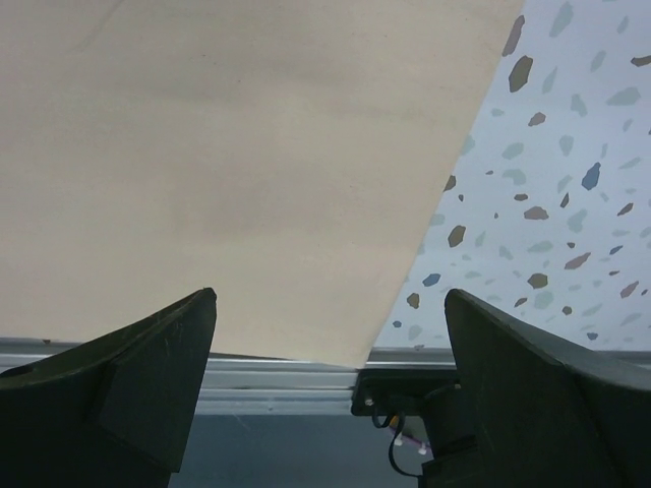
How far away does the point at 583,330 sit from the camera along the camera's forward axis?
394mm

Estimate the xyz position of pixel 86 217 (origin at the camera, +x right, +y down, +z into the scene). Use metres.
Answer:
(-0.168, -0.023, 0.270)

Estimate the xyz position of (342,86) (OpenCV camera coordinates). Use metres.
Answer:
(0.005, -0.095, 0.233)

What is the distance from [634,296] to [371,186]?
285mm

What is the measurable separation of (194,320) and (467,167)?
21.4 centimetres

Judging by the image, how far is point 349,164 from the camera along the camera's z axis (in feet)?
0.863

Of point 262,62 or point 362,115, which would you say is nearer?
point 262,62

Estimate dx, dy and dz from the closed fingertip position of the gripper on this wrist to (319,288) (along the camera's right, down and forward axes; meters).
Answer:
(-0.010, 0.013, 0.178)

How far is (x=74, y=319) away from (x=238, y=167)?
200 millimetres

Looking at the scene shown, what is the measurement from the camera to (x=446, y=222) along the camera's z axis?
29.9cm

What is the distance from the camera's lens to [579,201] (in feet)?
0.978

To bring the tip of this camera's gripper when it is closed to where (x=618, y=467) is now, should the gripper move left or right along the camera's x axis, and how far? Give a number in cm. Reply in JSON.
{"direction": "right", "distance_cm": 4.7}

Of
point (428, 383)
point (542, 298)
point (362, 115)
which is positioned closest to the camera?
point (362, 115)

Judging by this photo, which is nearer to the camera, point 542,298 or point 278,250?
point 278,250

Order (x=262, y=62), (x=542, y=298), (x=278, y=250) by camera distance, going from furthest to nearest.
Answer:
(x=542, y=298)
(x=278, y=250)
(x=262, y=62)

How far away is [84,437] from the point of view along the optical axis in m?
0.071

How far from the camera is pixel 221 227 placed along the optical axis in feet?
0.931

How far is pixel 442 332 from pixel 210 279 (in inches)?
8.52

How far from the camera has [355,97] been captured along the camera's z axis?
237 millimetres

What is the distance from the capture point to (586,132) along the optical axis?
0.264 metres

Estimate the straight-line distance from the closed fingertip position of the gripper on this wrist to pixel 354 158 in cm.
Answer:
13.7

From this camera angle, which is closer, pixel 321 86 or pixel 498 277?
pixel 321 86

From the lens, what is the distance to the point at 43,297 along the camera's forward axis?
0.308m

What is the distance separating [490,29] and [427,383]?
31.9cm

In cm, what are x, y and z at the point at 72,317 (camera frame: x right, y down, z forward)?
(-21.3, 5.5, 32.4)

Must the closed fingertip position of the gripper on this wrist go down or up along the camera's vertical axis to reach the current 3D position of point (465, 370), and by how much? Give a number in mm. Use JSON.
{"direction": "down", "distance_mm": 20}

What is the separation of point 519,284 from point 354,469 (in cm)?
33.9
